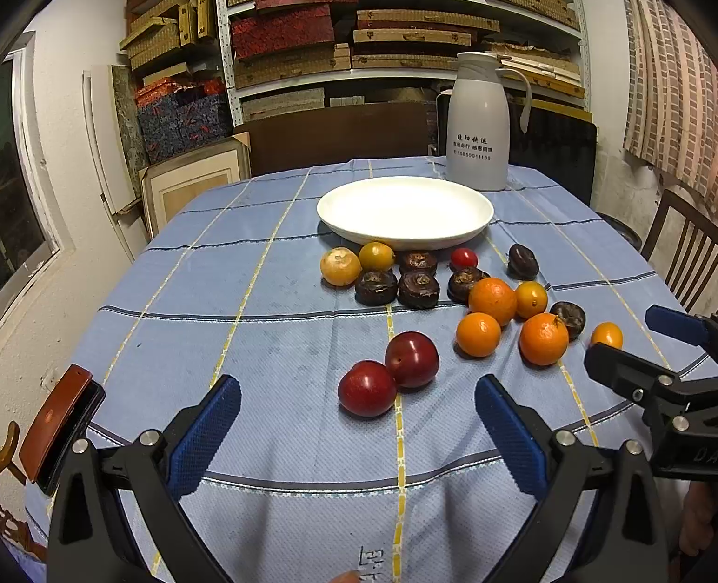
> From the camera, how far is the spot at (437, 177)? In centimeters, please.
58.9
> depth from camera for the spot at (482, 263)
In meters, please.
0.323
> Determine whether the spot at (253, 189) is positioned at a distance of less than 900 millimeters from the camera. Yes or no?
Yes.
